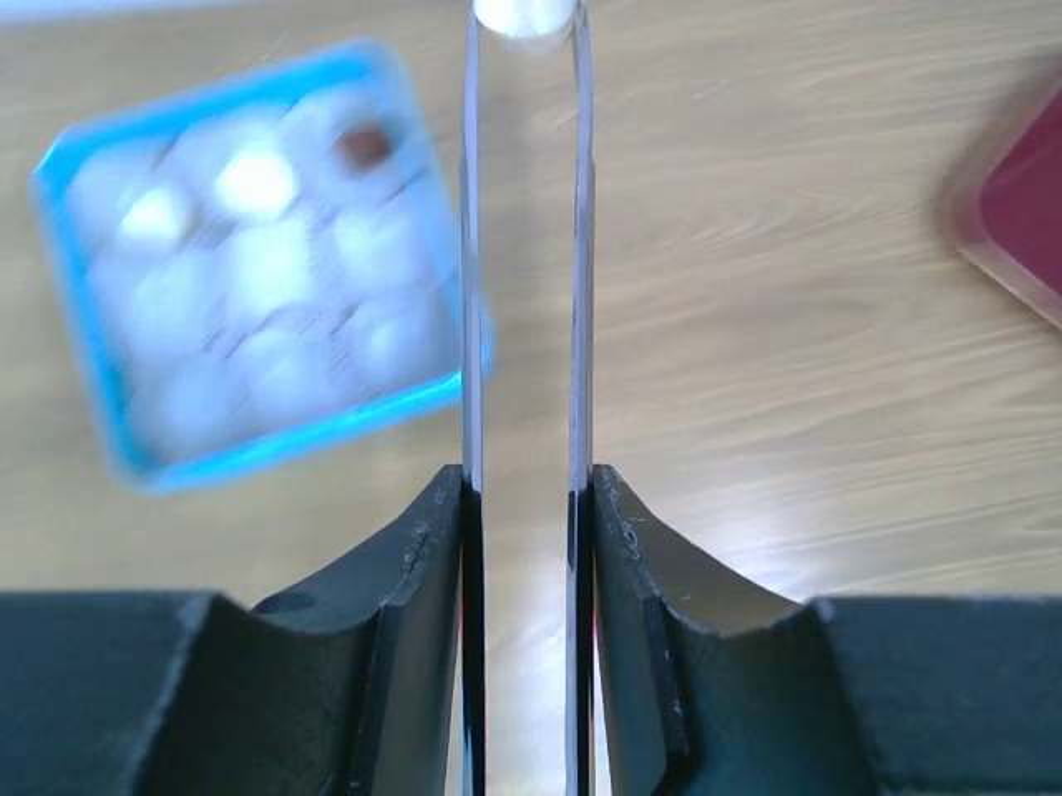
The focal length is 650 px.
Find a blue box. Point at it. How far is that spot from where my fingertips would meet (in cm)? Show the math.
Where the fingertips would meet: at (528, 480), depth ≈ 14.9 cm
Blue box: at (302, 433), depth ≈ 32.9 cm
Forward = object depth - fingertip depth = 32.9 - 14.9 = 18.0 cm
Right of the fingertips ≈ -11.7 cm
Down from the fingertips ≈ -0.2 cm
Distance = √(forward² + right² + down²) = √(18.0² + (-11.7)² + (-0.2)²) = 21.5 cm
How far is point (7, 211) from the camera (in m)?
0.372
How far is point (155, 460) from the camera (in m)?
0.347
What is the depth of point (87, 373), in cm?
36.4
